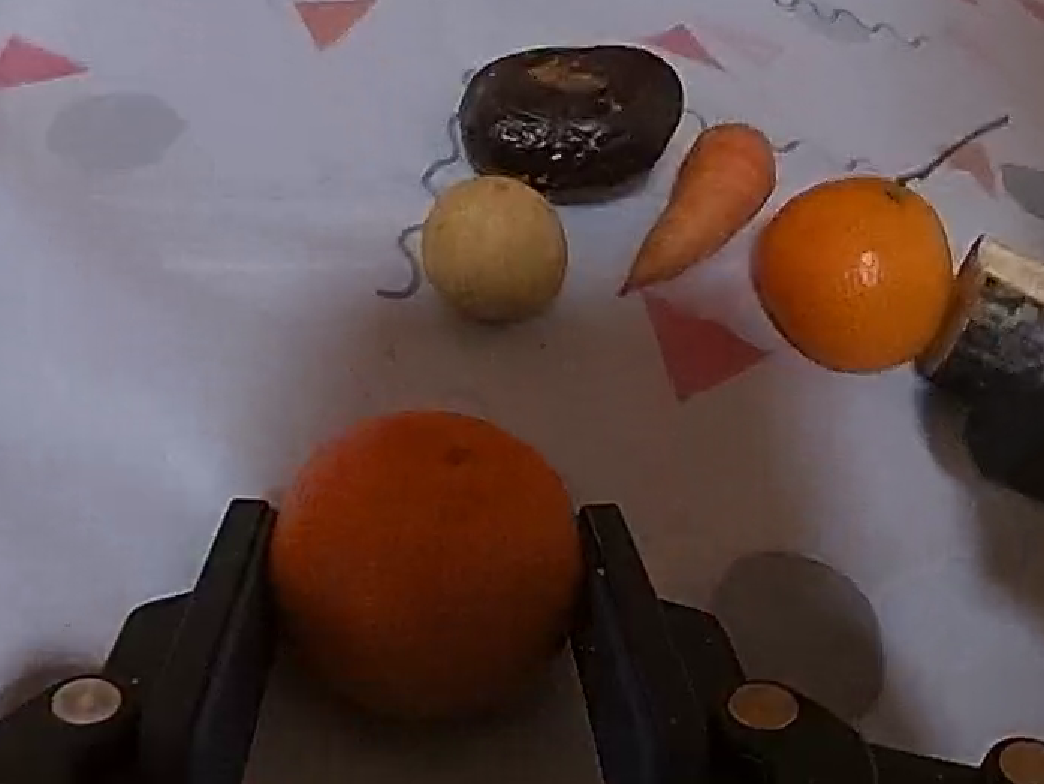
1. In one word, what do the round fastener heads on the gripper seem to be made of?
Metal
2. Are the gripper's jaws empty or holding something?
Holding something
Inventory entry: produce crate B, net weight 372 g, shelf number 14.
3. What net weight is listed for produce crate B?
372 g
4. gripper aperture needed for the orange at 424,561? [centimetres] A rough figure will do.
4
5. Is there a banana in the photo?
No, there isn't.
